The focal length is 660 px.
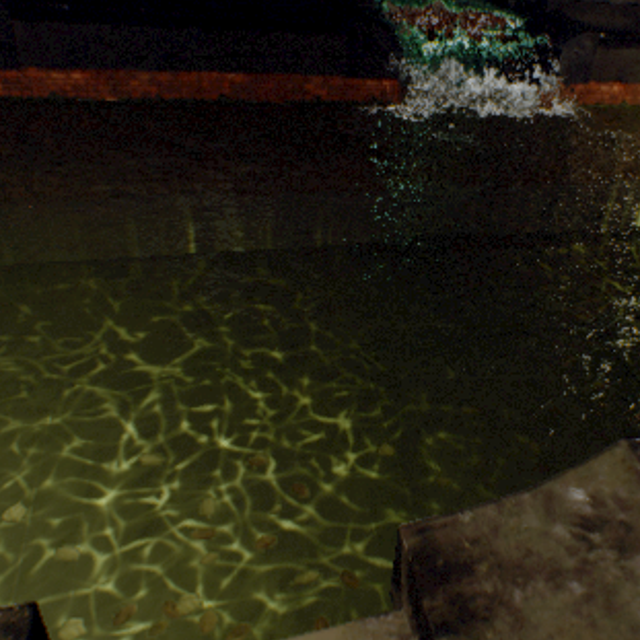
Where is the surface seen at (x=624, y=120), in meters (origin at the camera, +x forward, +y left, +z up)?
(13.02, -6.59, 4.34)

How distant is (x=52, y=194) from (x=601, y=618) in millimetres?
11578

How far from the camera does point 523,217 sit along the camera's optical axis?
557 inches

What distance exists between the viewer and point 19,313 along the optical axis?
12.7 metres

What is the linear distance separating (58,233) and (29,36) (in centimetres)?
346

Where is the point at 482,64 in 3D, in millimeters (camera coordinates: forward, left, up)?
(12085, -3170, 4974)

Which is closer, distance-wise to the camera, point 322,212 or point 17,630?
point 17,630

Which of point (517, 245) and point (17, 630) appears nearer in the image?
point (17, 630)

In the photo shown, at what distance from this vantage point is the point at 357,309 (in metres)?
13.2

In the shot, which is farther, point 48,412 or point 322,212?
point 322,212

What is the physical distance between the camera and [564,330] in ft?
43.0

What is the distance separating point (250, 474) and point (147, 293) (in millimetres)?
4360

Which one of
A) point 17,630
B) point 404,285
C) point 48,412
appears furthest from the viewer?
point 404,285

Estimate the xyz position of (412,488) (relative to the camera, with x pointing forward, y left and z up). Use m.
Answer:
(10.03, -1.47, -2.51)

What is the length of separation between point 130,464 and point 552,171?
32.3 ft

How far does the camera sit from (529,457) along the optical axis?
35.0ft

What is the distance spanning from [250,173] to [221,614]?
7.42 m

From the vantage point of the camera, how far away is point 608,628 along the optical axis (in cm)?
292

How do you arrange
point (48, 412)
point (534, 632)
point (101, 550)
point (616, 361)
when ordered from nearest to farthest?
point (534, 632) < point (101, 550) < point (48, 412) < point (616, 361)

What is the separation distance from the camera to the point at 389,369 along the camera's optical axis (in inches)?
480

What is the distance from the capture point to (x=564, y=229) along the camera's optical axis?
1454cm

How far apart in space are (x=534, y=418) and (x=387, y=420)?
265 centimetres

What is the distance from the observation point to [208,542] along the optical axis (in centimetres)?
967
